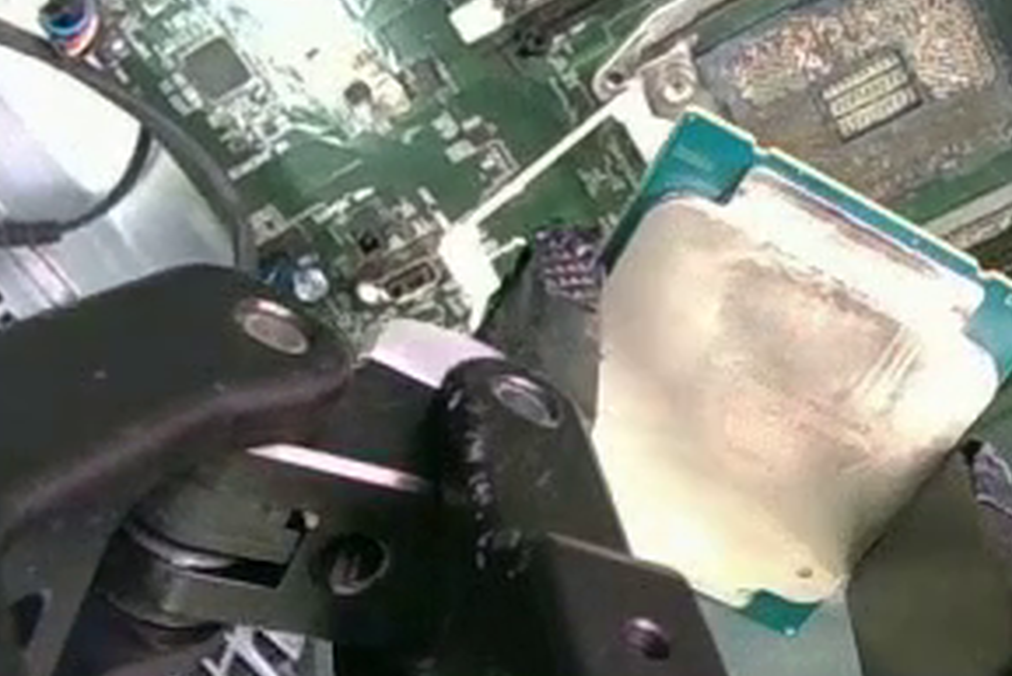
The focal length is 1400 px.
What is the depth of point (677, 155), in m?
0.134
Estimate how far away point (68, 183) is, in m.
0.329
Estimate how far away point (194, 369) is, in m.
0.095
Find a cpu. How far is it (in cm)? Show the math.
Location: (775, 383)
Opposite edges: (601, 292), (925, 474)
Size in pixels = sqrt((925 - 601)**2 + (474 - 292)**2) = 372 px
Physical size ~ 4.1 cm
Distance = focal length * physical size / size in pixels = 1400 * 4.1 / 372 = 15.4 cm
